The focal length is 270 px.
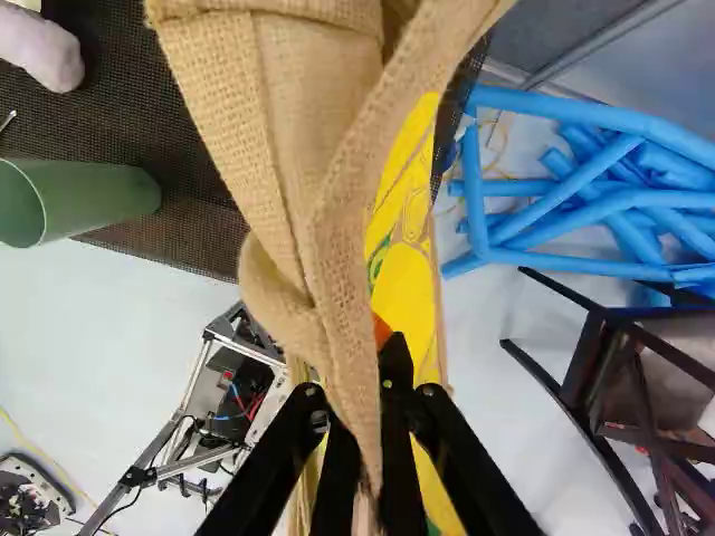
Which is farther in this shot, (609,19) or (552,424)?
(552,424)

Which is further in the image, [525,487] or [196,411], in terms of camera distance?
[525,487]

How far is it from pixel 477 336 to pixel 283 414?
1.213 meters

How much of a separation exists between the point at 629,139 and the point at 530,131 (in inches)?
10.96

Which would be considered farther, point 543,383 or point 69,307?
point 69,307

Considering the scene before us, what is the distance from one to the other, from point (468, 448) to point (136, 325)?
5.143ft

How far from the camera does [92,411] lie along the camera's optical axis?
1.377 metres

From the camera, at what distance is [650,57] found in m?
0.548

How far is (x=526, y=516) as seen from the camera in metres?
0.078

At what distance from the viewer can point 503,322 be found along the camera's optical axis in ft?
3.814

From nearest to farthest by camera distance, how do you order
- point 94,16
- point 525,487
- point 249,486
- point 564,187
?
point 249,486 < point 94,16 < point 564,187 < point 525,487

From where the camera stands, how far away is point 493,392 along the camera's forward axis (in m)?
1.280

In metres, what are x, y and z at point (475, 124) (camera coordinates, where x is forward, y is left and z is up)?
(0.855, -0.348, 0.497)

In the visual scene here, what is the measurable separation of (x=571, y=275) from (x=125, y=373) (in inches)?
82.66

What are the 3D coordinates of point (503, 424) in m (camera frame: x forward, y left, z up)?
(1.340, -0.685, -0.738)

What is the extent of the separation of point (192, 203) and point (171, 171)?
0.167 ft

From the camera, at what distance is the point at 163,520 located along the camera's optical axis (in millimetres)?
1677

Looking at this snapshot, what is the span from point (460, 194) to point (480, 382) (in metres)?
0.871

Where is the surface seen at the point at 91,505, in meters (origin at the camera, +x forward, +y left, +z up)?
(1.634, 1.809, -1.483)

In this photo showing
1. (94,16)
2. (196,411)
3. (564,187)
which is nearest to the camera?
(94,16)

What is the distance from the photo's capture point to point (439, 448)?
112 millimetres

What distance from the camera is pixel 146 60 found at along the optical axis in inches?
13.25

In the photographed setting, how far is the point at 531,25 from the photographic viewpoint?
57.0 cm
